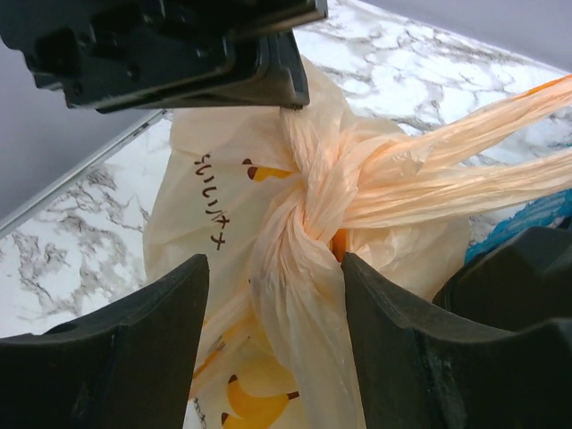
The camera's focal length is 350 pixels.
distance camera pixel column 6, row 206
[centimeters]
roughly 37.4 centimeters
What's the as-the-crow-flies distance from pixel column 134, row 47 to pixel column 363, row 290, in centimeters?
roughly 8.8 centimeters
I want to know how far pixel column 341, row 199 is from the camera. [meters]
roughly 0.151 meters
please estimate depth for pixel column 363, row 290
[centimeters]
roughly 10.8 centimeters
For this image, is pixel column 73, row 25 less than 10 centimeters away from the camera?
yes
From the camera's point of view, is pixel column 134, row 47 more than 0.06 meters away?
yes
